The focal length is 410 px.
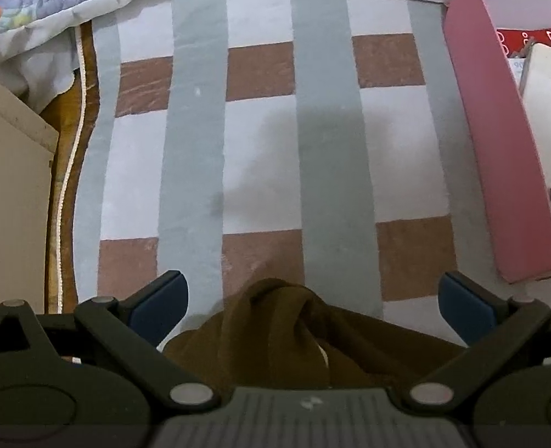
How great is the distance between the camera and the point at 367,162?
38.0 centimetres

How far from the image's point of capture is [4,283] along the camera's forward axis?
0.338 meters

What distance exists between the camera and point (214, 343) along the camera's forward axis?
30.1cm

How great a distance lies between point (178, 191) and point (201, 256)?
0.232ft

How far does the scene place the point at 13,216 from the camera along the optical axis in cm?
36.2

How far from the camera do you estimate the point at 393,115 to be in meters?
0.388

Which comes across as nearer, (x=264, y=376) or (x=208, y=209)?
(x=264, y=376)

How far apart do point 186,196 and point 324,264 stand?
150 millimetres

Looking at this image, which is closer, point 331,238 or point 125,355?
point 125,355

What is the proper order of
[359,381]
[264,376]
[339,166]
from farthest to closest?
1. [339,166]
2. [359,381]
3. [264,376]

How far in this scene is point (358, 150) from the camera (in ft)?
1.259

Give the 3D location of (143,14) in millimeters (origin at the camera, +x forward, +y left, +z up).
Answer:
(418, 160, 241)

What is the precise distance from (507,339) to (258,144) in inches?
13.82

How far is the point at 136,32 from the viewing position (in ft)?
1.411

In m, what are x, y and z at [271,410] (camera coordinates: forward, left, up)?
(0.060, 0.001, -0.029)

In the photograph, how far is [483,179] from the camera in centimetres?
34.7

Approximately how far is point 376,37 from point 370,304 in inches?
11.22

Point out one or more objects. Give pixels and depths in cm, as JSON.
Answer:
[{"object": "plain white remote", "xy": [545, 99], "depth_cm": 31.2}, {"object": "brown cloth", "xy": [304, 335], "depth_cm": 27.8}, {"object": "striped rug", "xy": [249, 149], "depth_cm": 40.1}]
